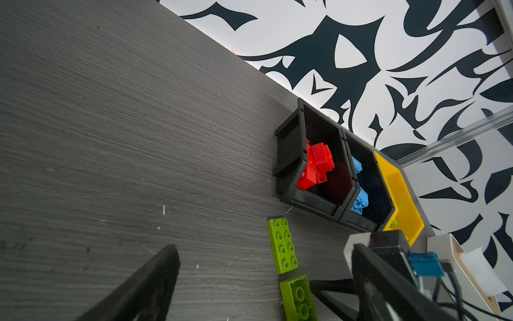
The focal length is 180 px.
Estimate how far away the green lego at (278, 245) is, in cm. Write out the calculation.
True span ≈ 3.0 cm
Edges: (271, 247), (292, 243)
Span in pixels = √((292 − 271)² + (247 − 243)²) = 21 px
Distance from the camera = focal length × true span ÷ span in pixels = 180 × 3.0 ÷ 21 = 25.7 cm
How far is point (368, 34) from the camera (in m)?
0.455
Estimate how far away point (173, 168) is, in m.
0.225
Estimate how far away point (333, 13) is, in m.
0.422
